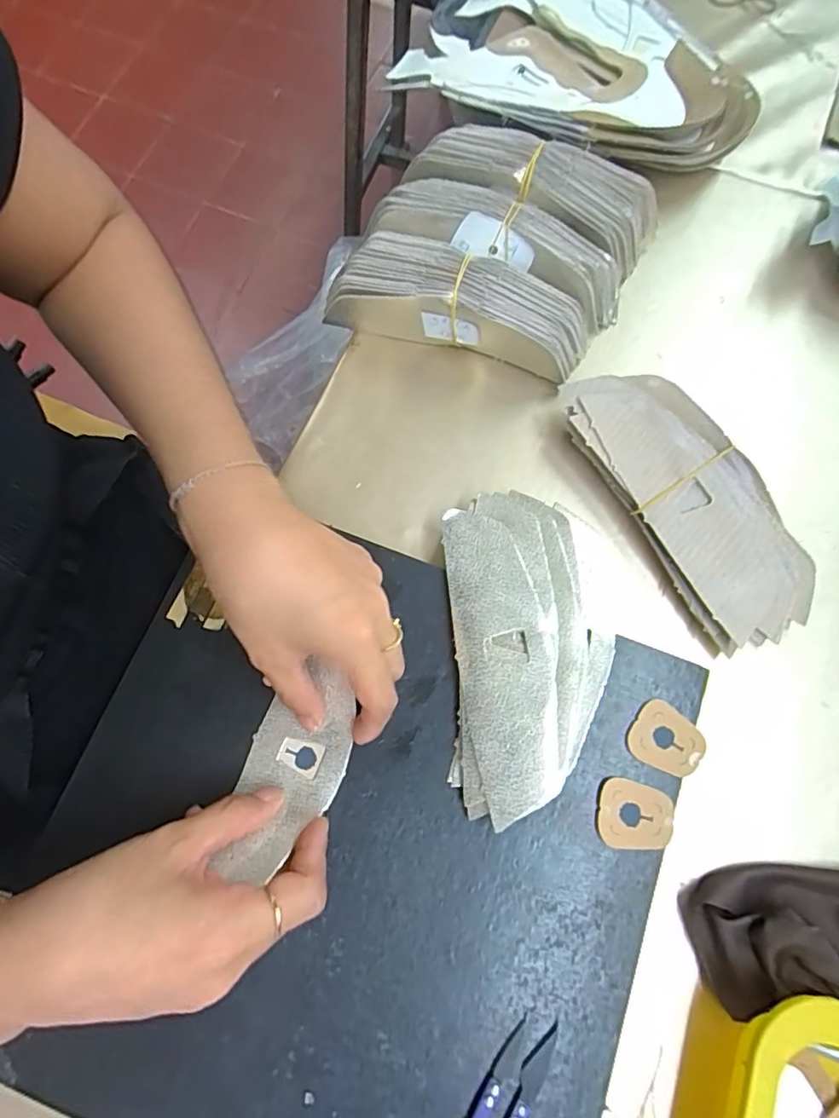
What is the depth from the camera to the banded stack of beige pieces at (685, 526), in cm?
34.5
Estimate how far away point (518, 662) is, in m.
0.30
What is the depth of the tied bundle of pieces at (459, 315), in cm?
36.9
